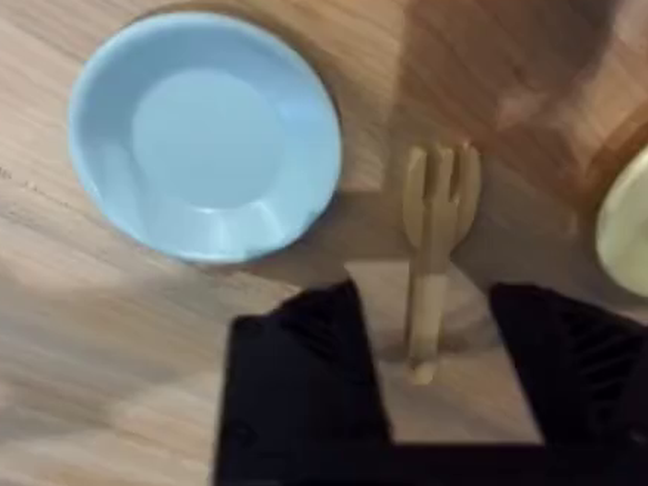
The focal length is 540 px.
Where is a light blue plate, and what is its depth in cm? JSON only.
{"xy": [205, 135], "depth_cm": 16.3}
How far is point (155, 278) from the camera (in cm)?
20.2
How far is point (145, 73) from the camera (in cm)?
14.8
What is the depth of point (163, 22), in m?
0.135
